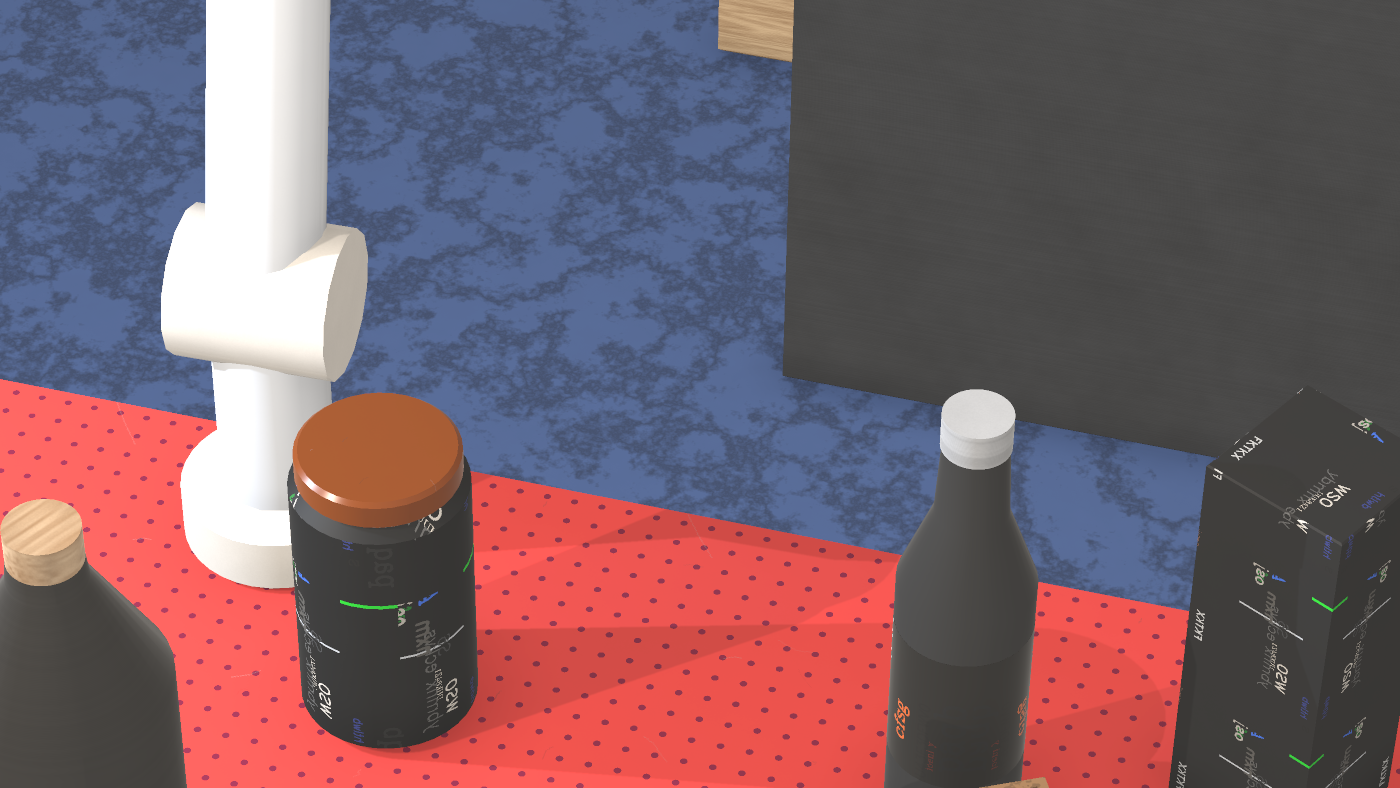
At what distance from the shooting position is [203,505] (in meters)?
2.07

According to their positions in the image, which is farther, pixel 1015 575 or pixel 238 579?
pixel 238 579

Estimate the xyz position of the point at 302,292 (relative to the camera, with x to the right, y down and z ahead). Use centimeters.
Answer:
(-17.4, -4.5, 197.6)

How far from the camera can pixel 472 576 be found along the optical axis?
1974 mm

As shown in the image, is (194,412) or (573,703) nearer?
(573,703)

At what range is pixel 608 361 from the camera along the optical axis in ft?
11.53

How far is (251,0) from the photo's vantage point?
1913 mm

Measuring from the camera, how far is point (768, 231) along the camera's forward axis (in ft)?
11.92

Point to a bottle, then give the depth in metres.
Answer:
[963, 615], 1.870 metres

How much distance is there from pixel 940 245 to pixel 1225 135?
9.92 inches

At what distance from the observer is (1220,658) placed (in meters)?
1.92

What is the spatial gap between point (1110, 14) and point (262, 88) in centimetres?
134.8

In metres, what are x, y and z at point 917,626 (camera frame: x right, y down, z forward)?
(0.091, 0.097, 1.884)

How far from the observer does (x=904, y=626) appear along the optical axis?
1.89 m

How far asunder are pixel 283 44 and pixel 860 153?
1438 millimetres

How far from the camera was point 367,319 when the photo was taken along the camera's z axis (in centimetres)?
354.8

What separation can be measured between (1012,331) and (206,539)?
1.42 meters

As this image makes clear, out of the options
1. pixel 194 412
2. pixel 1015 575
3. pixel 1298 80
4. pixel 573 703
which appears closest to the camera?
pixel 1015 575
